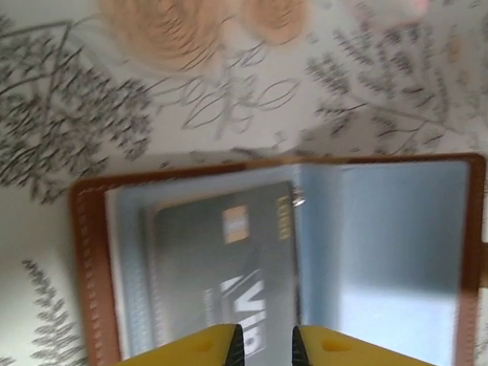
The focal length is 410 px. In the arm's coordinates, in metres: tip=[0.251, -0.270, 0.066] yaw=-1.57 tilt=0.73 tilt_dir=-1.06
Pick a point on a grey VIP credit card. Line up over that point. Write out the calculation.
Grey VIP credit card: at (221, 253)
Spot straight below the gripper: (191, 296)
Error right in the image ≈ 0.011 m
Error up in the image ≈ 0.012 m
Image right, in the arm's axes = (cos(yaw), sin(yaw)) = (cos(-1.57), sin(-1.57)) = (0.001, -1.000)
Image up, in the arm's axes = (-sin(yaw), cos(yaw)) = (1.000, 0.001)
Move = error right × image right + error up × image up = 0.011 × (0.001, -1.000) + 0.012 × (1.000, 0.001) = (0.012, -0.011) m
New position = tip + move = (0.251, -0.270) + (0.012, -0.011) = (0.263, -0.281) m
Distance to move = √(0.012² + (-0.011)²) = 0.016 m
Lined up to begin with (within 0.02 m)? 0.016 < 0.02, so yes
